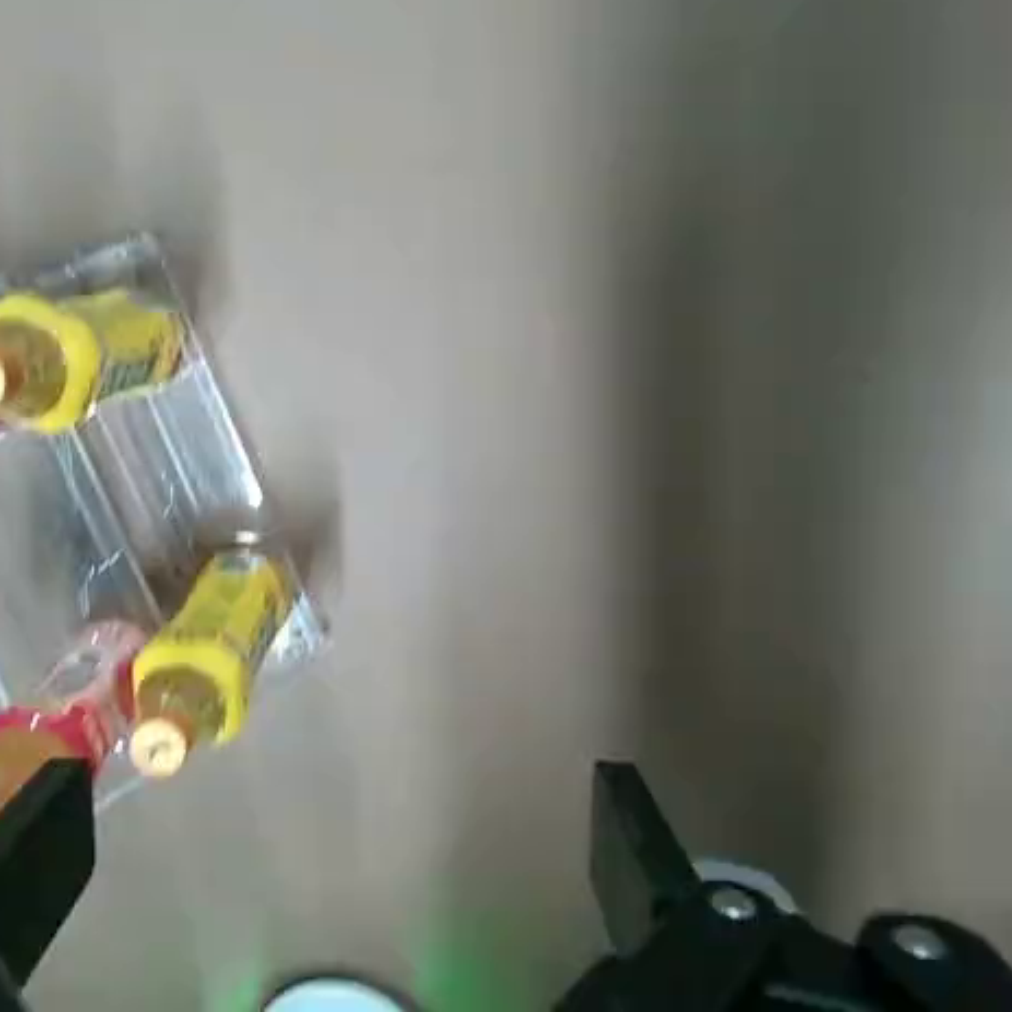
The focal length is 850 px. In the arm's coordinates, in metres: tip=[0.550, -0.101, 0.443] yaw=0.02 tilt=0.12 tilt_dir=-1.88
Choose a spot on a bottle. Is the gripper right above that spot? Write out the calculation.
Bottle: at (42, 361)
Going straight down, the gripper lands at: (416, 420)
Error right in the image: about -0.173 m
Error up in the image: about 0.054 m
Image right, in the arm's axes = (cos(yaw), sin(yaw)) = (cos(0.02), sin(0.02)) = (1.000, 0.020)
Image up, in the arm's axes = (-sin(yaw), cos(yaw)) = (-0.020, 1.000)
Move = error right * image right + error up * image up = -0.173 * (1.000, 0.020) + 0.054 * (-0.020, 1.000) = (-0.174, 0.051) m
New position = tip + move = (0.550, -0.101) + (-0.174, 0.051) = (0.376, -0.050) m
Length of the move = sqrt((-0.174)^2 + 0.051^2) = 0.181 m
Lined up (within 0.02 m)? 0.181 >= 0.02, so no
